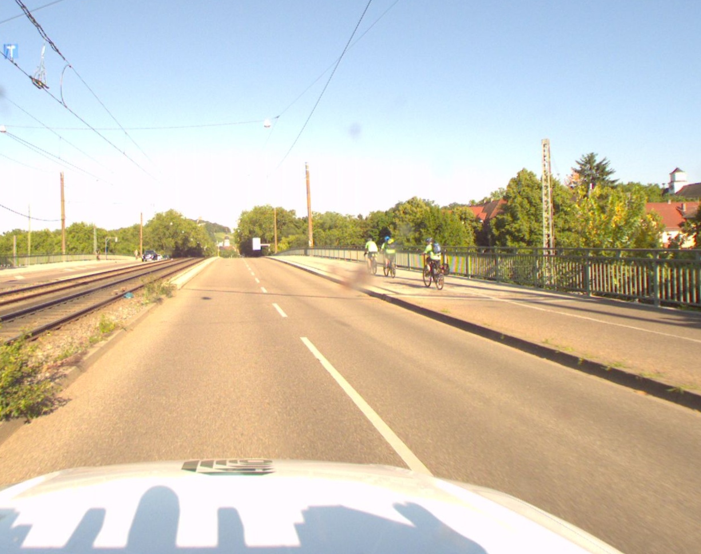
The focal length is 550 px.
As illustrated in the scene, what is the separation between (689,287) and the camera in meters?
12.8

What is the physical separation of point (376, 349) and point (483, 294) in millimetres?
7924

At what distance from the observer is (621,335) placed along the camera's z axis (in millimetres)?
9845

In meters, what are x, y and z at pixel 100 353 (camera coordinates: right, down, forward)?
(-3.68, 1.13, 7.57)

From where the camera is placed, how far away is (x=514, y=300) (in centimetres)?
1476

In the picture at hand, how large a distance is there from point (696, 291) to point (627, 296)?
109 inches

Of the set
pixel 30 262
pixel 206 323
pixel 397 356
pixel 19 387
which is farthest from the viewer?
pixel 30 262

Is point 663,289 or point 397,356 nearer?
point 397,356

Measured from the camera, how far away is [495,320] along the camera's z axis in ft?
37.5

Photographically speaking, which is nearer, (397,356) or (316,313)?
(397,356)

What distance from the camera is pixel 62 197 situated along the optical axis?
62453mm

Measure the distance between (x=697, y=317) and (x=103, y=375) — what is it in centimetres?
1049

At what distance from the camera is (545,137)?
37599 mm

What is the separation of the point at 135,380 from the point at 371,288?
42.1ft

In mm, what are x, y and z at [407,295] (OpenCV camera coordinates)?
(1342, 492, 16112)

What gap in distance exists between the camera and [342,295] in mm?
18508

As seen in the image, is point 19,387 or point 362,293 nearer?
point 19,387

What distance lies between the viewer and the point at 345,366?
7.49 meters

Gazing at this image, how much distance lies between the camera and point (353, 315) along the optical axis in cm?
1315

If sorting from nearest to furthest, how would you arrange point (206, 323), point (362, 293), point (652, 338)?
point (652, 338) → point (206, 323) → point (362, 293)

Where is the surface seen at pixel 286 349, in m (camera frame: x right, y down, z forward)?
(-1.06, 1.12, 8.67)

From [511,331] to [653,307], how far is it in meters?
4.60

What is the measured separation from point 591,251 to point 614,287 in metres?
0.99
